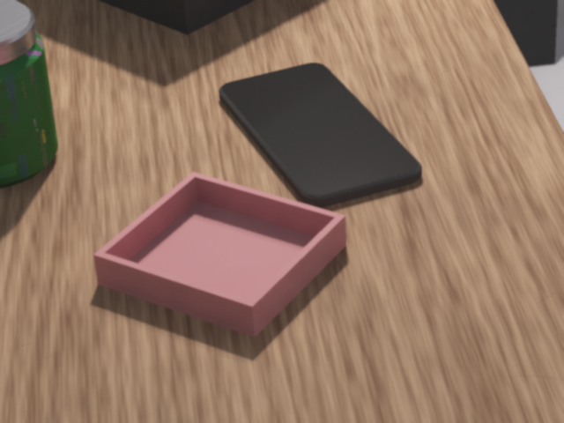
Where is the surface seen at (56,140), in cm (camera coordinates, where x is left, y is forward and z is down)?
(14.1, 102.8, -4.4)

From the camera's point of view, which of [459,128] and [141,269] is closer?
[141,269]

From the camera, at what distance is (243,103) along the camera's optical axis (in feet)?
3.486

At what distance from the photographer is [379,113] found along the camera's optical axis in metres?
1.060

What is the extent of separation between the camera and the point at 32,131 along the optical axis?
39.10 inches

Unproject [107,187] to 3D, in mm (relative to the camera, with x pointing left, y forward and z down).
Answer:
(107, 1000, -15)

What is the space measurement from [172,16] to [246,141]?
0.564 feet

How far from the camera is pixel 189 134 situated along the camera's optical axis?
3.442 feet

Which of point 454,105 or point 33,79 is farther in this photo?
point 454,105

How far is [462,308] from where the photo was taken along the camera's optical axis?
87.8 cm

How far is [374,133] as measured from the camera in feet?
3.353

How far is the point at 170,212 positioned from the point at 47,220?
77 mm

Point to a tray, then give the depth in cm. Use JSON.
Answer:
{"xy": [221, 252], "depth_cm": 92.9}

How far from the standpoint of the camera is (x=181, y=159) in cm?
102.4

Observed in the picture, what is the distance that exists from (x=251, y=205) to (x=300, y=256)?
7.3 cm

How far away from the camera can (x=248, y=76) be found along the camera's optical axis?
1.111m

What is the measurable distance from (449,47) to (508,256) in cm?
25.6

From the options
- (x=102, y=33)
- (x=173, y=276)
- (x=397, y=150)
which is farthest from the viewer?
(x=102, y=33)
